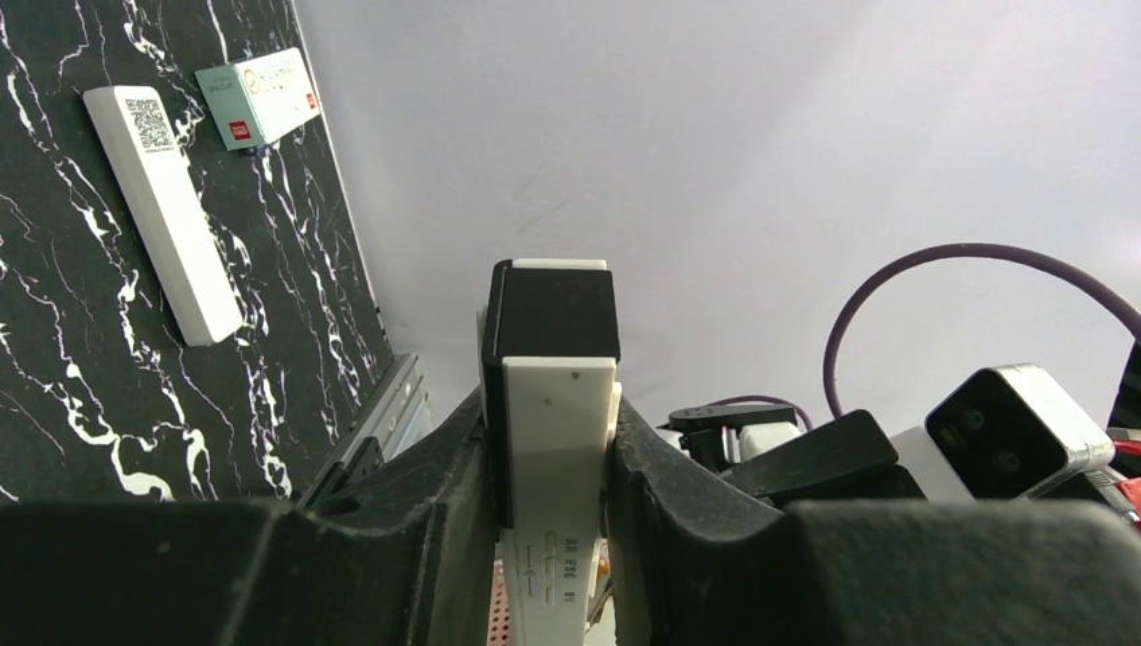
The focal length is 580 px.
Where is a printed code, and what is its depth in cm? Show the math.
Position in the image: (144, 108)
Edges: (142, 100), (158, 148)
Apparent size = sqrt((158 - 142)^2 + (148 - 100)^2) = 51 px
Real size: about 2.6 cm
Distance = focal length * real size / apparent size = 580 * 2.6 / 51 = 29.6 cm
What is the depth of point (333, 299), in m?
0.570
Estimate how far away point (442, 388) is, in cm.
80.8
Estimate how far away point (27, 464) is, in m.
0.251
